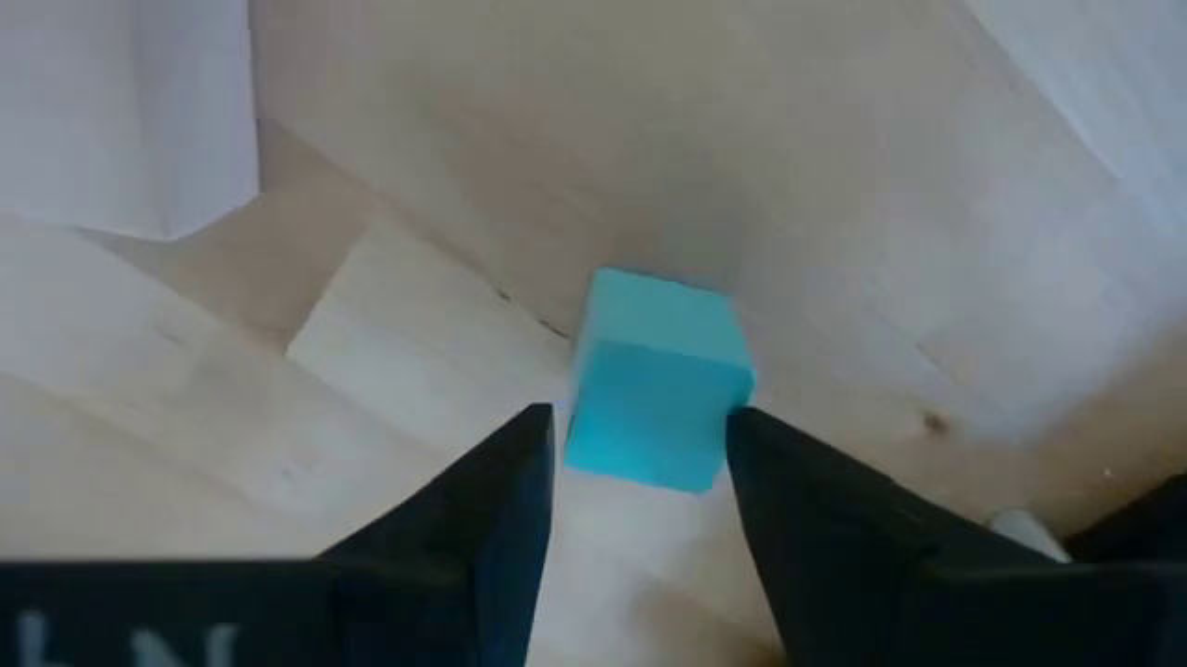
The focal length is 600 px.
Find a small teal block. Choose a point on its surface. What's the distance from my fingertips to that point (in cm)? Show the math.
Where the fingertips would meet: at (651, 432), depth ≈ 10.9 cm
Small teal block: at (653, 380), depth ≈ 10.3 cm
Forward = object depth − fingertip depth = 10.3 − 10.9 = -0.6 cm
Right of the fingertips ≈ 0.0 cm
Down from the fingertips ≈ -1.0 cm
Total distance = √(forward² + right² + down²) = √((-0.6)² + 0.0² + (-1.0)²) = 1.2 cm
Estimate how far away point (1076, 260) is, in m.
0.124
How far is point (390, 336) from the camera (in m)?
0.141
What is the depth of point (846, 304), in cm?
13.1
